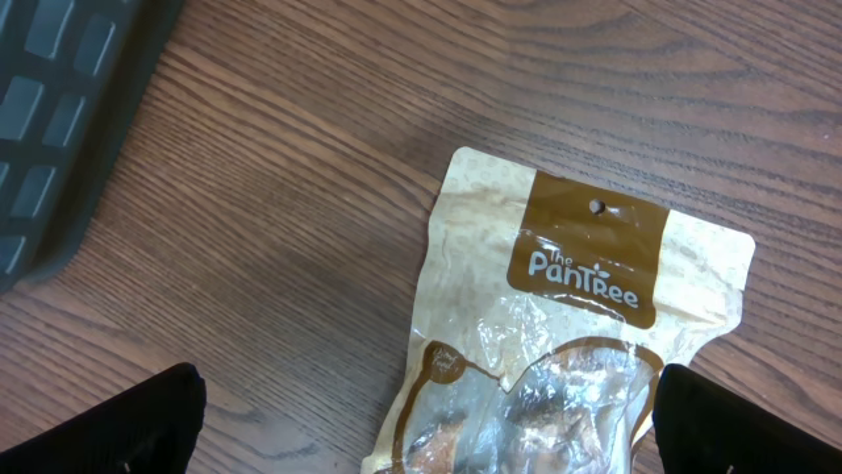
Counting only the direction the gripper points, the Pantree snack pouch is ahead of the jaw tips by 0.10 metres.
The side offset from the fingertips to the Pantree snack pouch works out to 0.08 metres to the right.
